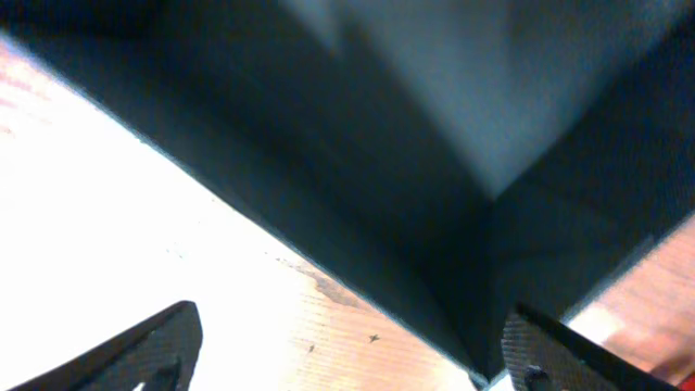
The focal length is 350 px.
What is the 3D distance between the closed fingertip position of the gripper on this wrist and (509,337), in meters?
0.04

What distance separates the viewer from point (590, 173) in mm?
154

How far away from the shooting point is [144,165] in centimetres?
16.1

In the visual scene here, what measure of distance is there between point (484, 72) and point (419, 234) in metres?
0.09

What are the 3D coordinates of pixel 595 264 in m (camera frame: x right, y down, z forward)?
(0.089, 0.025, 0.126)

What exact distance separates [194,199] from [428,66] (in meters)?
0.13

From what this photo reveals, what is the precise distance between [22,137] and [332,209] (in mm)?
138

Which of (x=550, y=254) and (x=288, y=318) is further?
(x=288, y=318)

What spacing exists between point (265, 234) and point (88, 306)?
0.10m

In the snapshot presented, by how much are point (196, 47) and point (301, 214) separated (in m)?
0.09

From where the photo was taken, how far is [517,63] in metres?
0.17

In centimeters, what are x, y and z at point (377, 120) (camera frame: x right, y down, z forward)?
(1.3, -3.6, 16.7)

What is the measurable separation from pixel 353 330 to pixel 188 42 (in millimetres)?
173

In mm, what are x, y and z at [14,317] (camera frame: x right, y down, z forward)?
(-172, 63, 179)

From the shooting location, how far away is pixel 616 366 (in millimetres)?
61

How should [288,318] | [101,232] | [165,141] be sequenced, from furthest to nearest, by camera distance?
[288,318] → [101,232] → [165,141]

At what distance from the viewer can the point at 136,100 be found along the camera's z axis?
3.90 inches

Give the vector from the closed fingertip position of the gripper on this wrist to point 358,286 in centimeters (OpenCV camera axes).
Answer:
(0.4, -0.5, 1.9)

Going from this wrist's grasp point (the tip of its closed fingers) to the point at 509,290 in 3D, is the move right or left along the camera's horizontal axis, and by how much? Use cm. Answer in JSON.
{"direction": "right", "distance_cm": 6.7}

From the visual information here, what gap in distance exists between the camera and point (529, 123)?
0.18 meters

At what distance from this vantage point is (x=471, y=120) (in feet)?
0.57

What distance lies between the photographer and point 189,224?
6.83 inches

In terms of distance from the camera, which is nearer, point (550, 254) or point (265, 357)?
point (550, 254)

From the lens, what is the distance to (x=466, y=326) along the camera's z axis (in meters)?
0.15

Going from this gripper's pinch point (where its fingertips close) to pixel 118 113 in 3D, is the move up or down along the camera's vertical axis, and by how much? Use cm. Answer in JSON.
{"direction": "up", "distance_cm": 5.4}

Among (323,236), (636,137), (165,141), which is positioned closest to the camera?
(165,141)

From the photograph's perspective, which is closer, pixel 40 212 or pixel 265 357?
pixel 40 212
